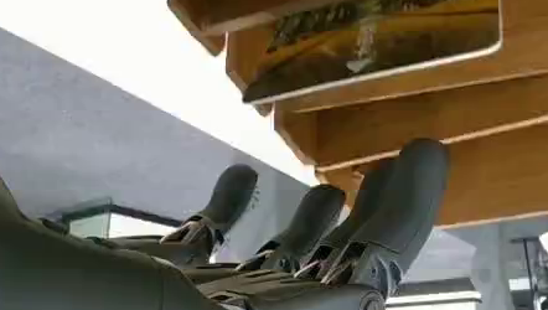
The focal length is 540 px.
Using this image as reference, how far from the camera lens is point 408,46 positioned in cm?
10.4

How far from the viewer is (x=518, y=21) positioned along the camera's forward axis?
148 mm

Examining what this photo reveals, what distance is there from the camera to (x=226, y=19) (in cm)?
14.5

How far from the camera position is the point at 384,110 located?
0.174 meters

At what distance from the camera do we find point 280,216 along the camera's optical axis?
1.446 m

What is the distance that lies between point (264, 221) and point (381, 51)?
53.23 inches

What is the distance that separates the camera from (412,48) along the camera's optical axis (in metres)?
0.103

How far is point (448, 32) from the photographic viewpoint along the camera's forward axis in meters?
0.102

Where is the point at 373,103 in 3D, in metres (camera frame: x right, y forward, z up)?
(0.034, 0.177, 0.017)

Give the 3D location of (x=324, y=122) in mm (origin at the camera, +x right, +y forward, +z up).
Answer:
(18, 186, 11)

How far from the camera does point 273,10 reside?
0.454ft

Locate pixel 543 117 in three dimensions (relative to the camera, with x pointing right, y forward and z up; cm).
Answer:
(7.6, 14.4, 1.1)

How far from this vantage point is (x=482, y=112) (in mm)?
154
